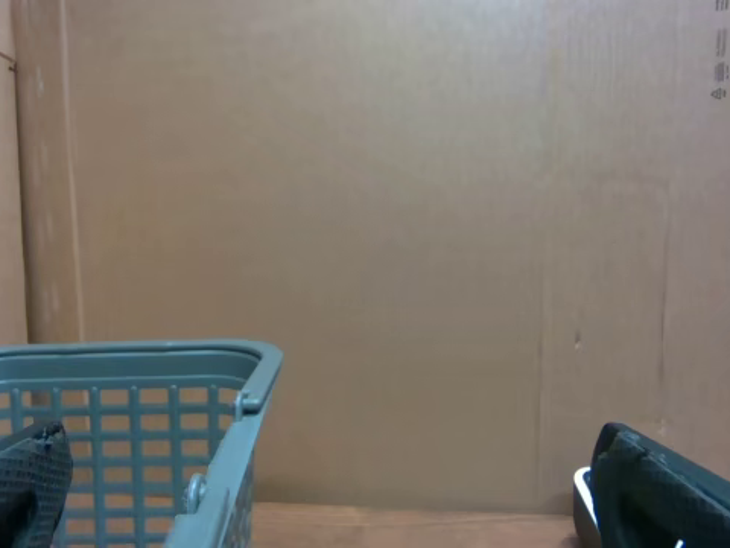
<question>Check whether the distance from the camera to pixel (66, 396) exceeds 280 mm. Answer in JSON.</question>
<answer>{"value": true}</answer>
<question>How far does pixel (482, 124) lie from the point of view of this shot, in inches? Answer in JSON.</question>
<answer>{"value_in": 24.5}</answer>
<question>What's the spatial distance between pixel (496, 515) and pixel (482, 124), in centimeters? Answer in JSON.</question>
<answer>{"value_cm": 48.9}</answer>
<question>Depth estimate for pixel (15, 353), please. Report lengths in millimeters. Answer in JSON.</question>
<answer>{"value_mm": 388}</answer>
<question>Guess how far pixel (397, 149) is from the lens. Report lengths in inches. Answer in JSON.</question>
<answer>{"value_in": 24.9}</answer>
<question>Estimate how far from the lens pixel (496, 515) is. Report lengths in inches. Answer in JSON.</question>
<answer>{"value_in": 25.0}</answer>
